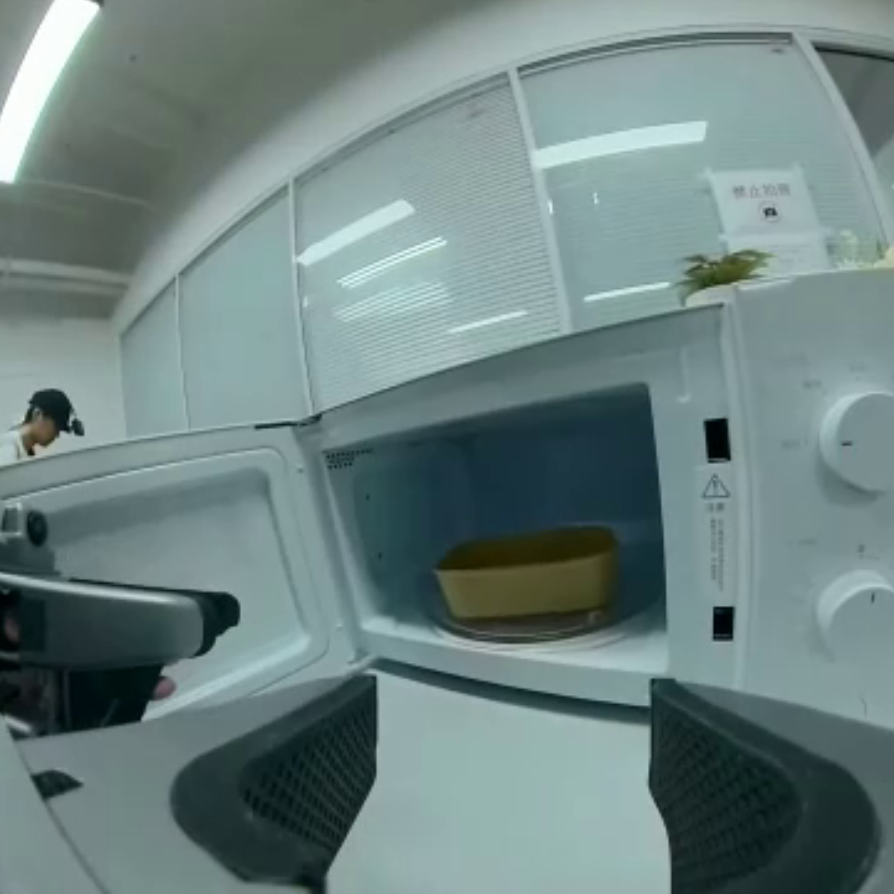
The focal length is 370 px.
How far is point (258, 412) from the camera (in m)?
1.576
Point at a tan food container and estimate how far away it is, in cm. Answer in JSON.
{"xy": [541, 573], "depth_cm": 30.1}
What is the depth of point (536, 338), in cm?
113.6
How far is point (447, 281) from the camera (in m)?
1.191
